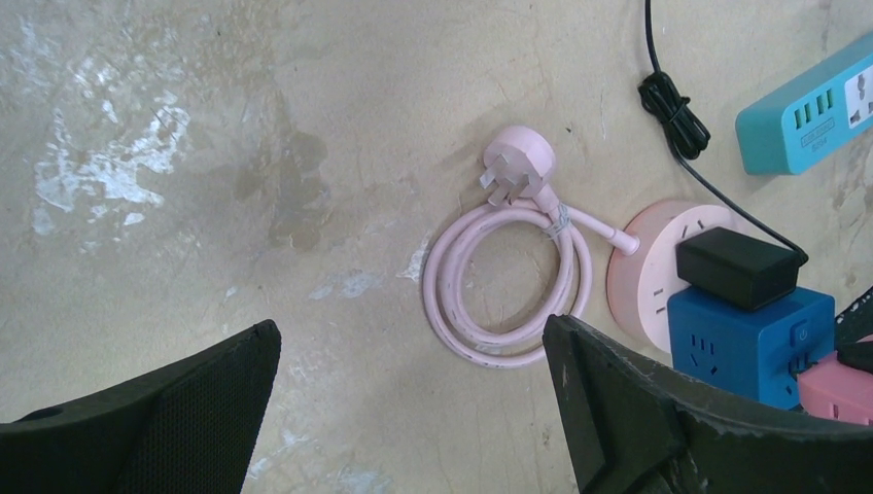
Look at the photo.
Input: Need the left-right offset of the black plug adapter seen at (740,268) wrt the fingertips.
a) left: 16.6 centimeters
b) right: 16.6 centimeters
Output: b
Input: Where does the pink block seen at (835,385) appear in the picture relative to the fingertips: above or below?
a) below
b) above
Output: a
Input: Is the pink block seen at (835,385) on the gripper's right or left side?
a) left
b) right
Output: b
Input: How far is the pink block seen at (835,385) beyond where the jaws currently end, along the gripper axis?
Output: 0.6 centimeters
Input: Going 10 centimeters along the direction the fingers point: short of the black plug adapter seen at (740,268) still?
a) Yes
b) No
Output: b
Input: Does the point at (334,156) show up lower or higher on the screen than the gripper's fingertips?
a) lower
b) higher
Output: b
